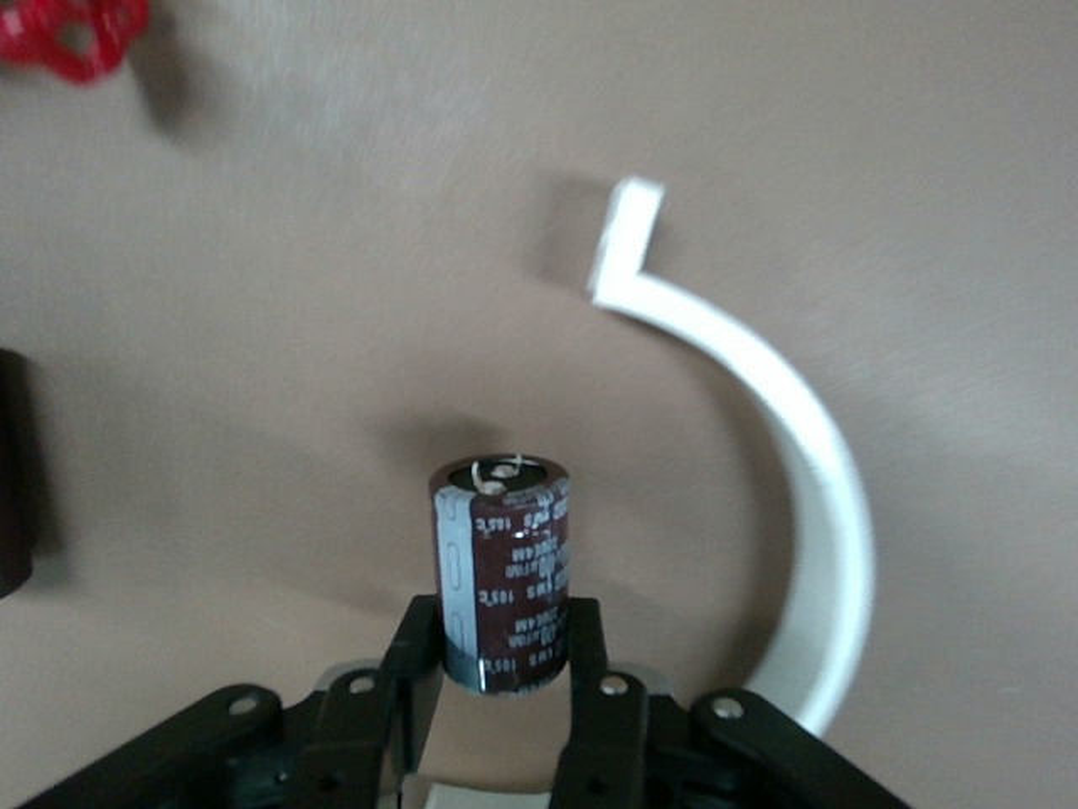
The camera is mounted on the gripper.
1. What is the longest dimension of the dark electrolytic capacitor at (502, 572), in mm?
about 52 millimeters
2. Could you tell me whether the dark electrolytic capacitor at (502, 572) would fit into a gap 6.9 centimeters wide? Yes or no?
yes
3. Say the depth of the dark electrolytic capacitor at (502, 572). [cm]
about 13.4 centimeters
